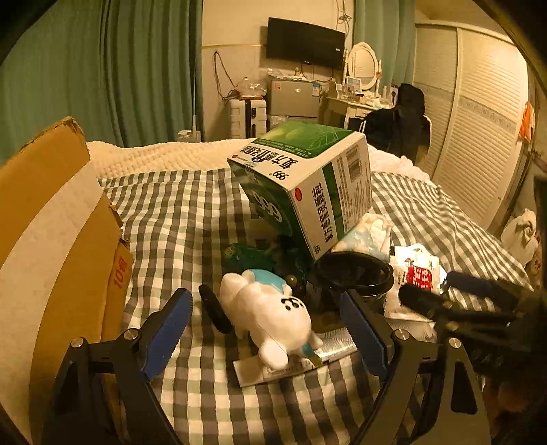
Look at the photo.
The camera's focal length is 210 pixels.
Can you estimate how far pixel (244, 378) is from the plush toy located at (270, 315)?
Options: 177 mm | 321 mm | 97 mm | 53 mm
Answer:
53 mm
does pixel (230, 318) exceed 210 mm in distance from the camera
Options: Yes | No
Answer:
No
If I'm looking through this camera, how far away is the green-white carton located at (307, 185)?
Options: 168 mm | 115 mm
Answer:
115 mm
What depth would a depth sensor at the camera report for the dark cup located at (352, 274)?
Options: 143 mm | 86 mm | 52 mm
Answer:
143 mm
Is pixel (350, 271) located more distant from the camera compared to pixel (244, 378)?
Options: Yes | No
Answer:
Yes
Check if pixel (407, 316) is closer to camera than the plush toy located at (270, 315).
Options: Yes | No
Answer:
No
